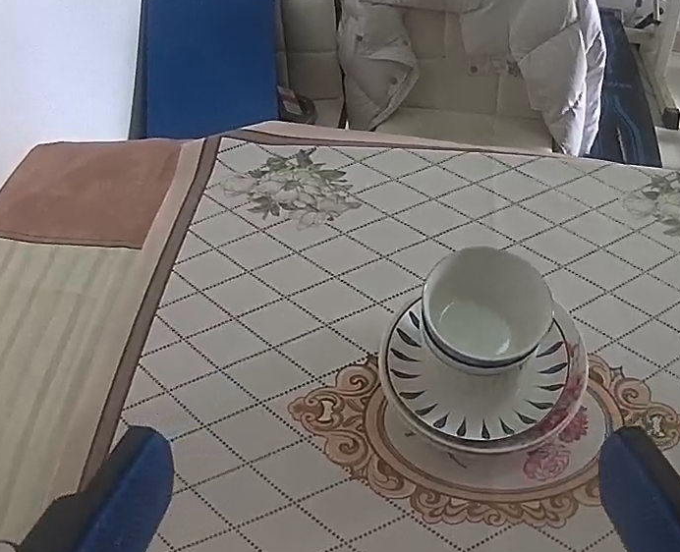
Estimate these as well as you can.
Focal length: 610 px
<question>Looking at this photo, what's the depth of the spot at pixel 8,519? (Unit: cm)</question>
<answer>About 53.3 cm.</answer>
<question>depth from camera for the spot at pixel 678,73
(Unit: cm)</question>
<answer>About 212.3 cm from the camera.</answer>
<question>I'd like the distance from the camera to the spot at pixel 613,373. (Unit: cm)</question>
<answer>Around 58.0 cm.</answer>
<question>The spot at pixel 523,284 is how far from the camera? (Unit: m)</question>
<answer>Roughly 0.523 m.</answer>
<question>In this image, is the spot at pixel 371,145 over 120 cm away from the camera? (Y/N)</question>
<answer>N</answer>
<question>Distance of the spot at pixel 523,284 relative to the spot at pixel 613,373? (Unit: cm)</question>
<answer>About 16.5 cm, straight-line.</answer>
